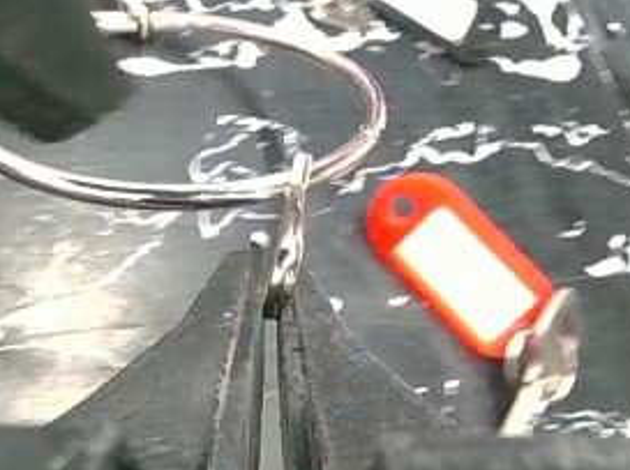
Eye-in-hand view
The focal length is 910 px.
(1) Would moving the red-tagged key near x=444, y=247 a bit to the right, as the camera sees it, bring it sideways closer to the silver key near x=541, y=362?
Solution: yes
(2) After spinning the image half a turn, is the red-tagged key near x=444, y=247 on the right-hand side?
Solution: no
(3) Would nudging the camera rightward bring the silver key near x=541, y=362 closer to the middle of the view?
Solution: yes
